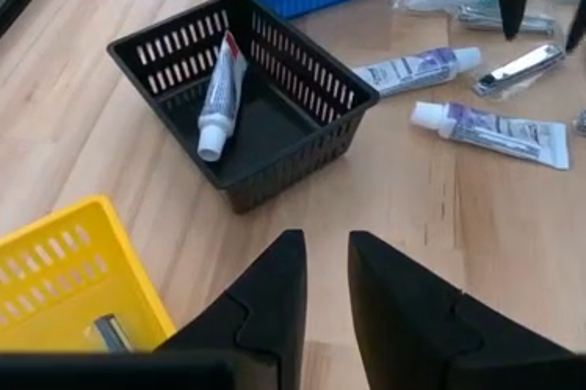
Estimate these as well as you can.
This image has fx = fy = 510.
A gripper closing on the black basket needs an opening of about 114 millimeters.
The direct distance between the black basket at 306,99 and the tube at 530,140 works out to 150 millimeters.
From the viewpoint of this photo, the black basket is 353 millimeters away.
